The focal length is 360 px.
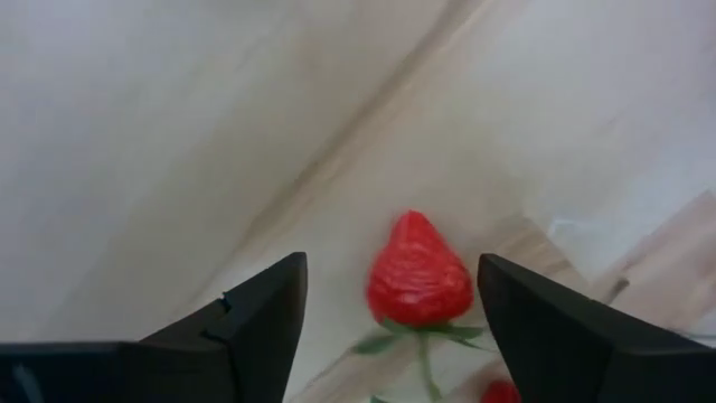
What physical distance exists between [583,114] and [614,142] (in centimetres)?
1.5

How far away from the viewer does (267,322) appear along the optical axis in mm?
73

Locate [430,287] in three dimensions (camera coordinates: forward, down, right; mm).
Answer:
(97, 22, 19)

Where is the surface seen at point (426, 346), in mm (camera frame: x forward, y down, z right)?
(136, 53, 25)

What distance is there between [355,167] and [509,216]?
55mm

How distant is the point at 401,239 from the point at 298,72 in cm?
5.8

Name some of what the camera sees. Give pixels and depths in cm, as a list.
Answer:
- strawberry (420,274): 9.9 cm

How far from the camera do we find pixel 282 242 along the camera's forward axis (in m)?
0.122

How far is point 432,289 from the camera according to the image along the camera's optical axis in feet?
0.319

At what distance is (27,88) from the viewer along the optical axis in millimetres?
105

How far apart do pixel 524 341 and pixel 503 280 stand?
0.049ft

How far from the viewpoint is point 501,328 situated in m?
0.093

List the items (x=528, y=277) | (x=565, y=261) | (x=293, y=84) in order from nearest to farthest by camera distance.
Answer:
(x=528, y=277), (x=293, y=84), (x=565, y=261)

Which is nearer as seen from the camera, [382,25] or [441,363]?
[382,25]

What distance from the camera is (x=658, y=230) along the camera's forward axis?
0.125 meters

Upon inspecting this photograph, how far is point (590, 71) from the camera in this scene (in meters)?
0.109

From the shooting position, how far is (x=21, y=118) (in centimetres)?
10.8

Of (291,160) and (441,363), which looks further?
(441,363)
